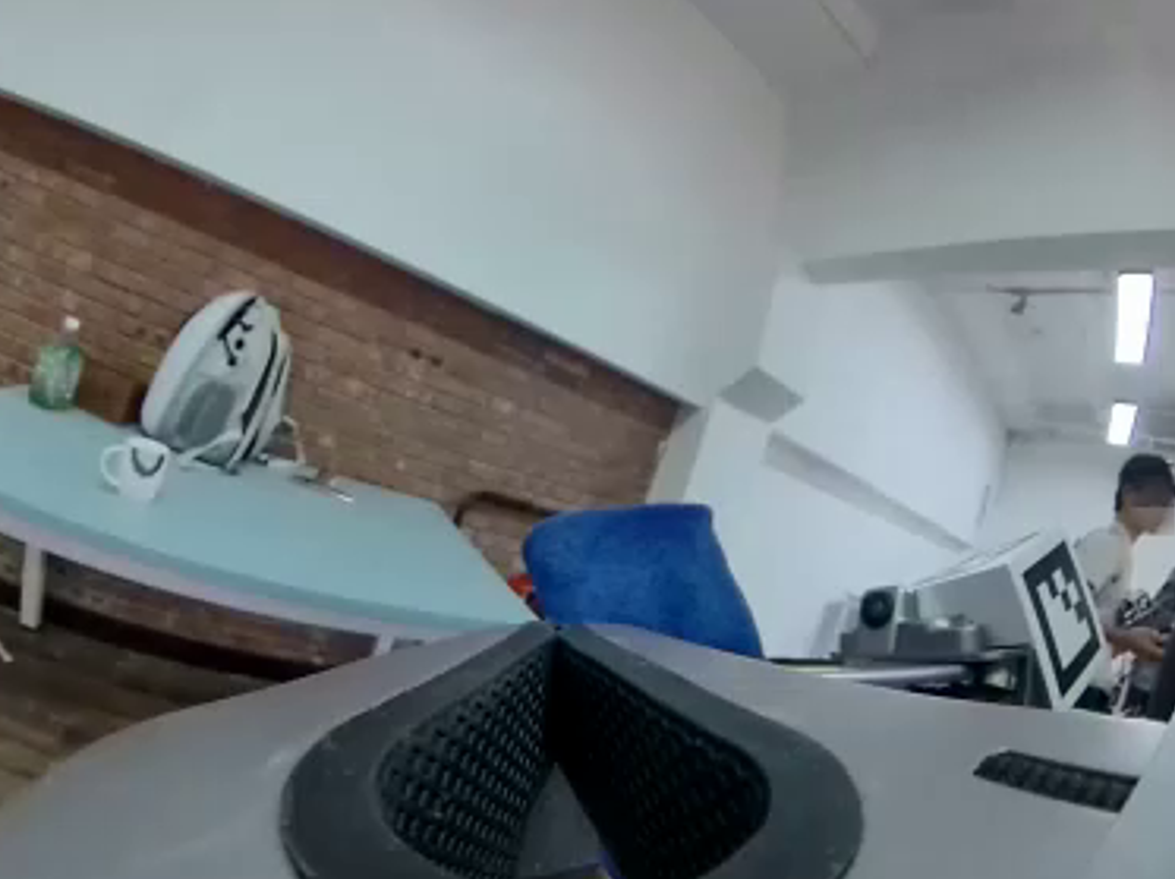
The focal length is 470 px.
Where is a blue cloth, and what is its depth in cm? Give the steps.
Pixel: (606, 568)
Opposite edges: (524, 545), (735, 583)
Size in the image = sqrt((735 - 524)^2 + (583 - 545)^2) = 214 px
Actual size ≈ 7.7 cm
Depth = focal length * actual size / size in the image = 470 * 7.7 / 214 = 16.9 cm
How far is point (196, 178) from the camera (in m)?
1.140
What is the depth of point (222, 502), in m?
0.809
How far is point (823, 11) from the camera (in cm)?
149.0
